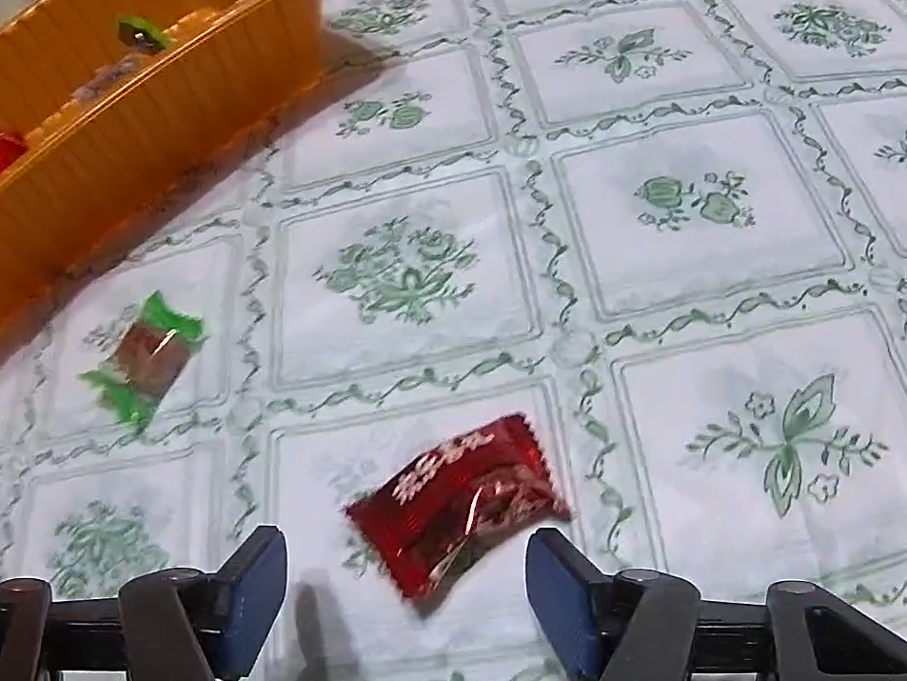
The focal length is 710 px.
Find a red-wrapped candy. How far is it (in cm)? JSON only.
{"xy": [461, 504], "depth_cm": 16.9}
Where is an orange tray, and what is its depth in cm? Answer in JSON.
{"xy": [53, 210], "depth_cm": 25.9}
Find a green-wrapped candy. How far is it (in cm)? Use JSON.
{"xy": [146, 361], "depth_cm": 22.8}
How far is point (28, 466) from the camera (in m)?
0.238
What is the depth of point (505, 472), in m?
0.173
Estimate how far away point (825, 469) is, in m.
0.159
